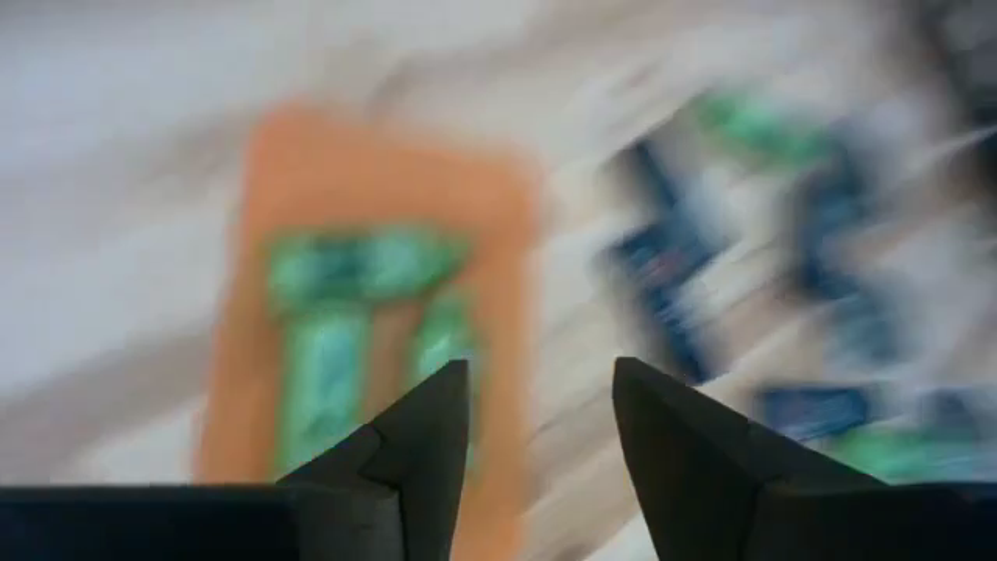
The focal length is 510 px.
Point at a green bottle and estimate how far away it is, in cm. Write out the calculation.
Position in the image: (327, 334)
Edge pixels: (284, 386), (362, 392)
Span in the image = √((362 − 284)² + (392 − 386)²) = 78 px
Physical span ≈ 3.4 cm
Distance = focal length × physical span / span in the image = 510 × 3.4 / 78 = 22.2 cm
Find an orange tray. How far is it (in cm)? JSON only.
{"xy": [345, 173], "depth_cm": 28.2}
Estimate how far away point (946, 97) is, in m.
0.510
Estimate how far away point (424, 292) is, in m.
0.266
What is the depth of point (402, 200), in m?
0.291
